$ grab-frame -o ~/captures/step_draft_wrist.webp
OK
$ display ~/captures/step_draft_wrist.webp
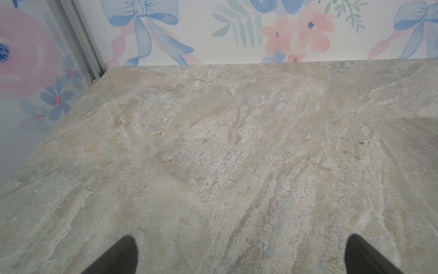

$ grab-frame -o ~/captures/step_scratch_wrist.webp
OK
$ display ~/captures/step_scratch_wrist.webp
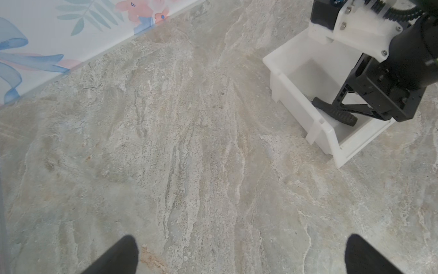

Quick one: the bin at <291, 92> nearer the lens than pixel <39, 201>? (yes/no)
yes
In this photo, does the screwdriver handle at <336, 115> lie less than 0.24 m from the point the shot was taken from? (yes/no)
no
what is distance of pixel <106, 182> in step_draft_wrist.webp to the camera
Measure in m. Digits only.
0.246
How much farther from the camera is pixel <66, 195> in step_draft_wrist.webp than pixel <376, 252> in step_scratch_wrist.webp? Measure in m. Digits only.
0.162
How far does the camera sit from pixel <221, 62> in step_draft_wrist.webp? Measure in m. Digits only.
0.431
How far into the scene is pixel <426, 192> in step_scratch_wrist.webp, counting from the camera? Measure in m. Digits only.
0.280
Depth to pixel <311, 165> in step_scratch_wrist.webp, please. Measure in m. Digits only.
0.325
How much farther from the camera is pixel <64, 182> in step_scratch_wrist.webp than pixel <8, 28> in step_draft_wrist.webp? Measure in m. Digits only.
0.088
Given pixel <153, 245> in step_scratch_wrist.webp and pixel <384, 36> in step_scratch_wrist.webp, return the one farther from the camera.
pixel <153, 245> in step_scratch_wrist.webp
